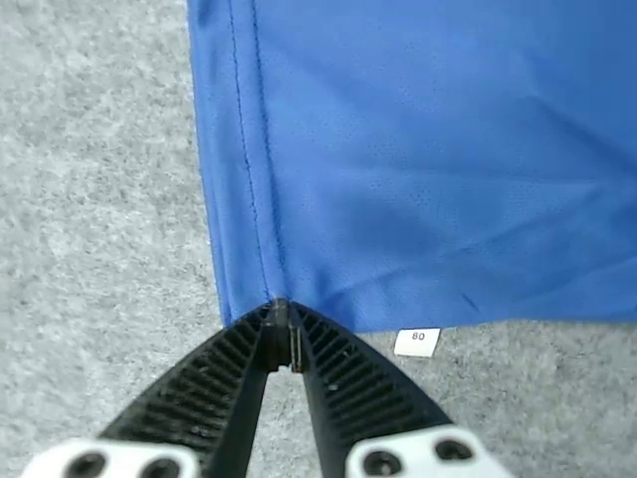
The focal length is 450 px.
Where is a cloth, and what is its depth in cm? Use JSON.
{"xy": [419, 163], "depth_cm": 14.5}
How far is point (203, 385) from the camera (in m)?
0.093
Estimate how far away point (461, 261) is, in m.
0.149
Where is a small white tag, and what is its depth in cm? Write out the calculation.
Pixel: (416, 343)
Edges: (395, 343), (436, 343)
Apparent size = 436 - 395 = 41 px
Physical size ~ 1.4 cm
Depth = focal length * physical size / apparent size = 450 * 1.4 / 41 = 15.4 cm
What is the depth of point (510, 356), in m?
0.163
